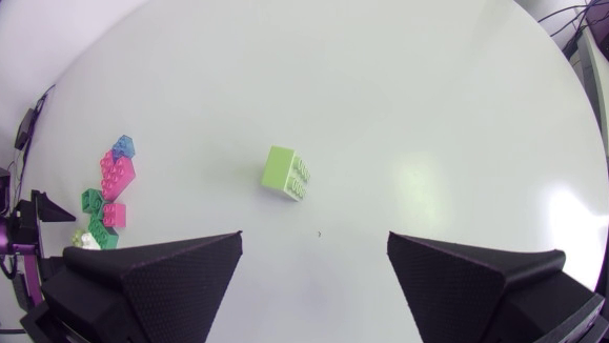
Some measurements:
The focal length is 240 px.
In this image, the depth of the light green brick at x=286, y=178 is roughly 168 mm.
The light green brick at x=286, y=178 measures 30 mm across.
